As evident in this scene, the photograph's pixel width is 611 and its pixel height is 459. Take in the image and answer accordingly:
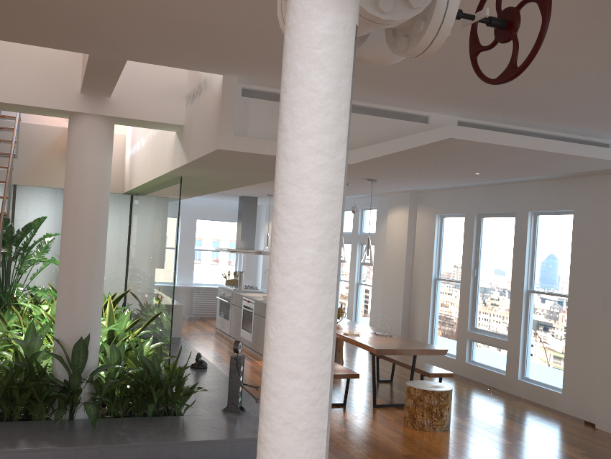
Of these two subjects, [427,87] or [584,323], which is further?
[584,323]

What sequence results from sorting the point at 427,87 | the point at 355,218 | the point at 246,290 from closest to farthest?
the point at 427,87 → the point at 246,290 → the point at 355,218

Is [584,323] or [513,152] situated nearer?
[513,152]

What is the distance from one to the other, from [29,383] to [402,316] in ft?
23.4

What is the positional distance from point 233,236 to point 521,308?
24.6ft

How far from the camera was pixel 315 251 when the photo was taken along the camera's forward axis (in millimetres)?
871

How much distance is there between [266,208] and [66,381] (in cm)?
941

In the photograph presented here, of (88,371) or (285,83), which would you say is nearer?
(285,83)

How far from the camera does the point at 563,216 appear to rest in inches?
306

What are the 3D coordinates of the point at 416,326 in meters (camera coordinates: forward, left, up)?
(10.35, -1.80, -1.57)

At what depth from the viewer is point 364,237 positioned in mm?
12276

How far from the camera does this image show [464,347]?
9175mm

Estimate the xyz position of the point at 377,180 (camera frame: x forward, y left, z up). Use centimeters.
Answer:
(732, -82, 55)

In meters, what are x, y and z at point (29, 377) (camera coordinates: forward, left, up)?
(4.60, 2.03, -1.08)

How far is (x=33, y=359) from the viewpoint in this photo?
4.62 m

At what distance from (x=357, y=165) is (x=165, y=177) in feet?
5.96

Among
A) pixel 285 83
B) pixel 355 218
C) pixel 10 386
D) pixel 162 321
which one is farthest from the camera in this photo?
pixel 355 218

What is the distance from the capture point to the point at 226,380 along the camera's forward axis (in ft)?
20.1

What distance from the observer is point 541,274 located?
803 cm

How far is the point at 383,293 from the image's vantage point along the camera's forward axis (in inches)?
440

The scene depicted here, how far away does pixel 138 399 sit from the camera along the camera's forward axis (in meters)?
4.72

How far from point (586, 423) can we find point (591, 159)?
343cm

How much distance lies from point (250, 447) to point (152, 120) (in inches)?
97.0
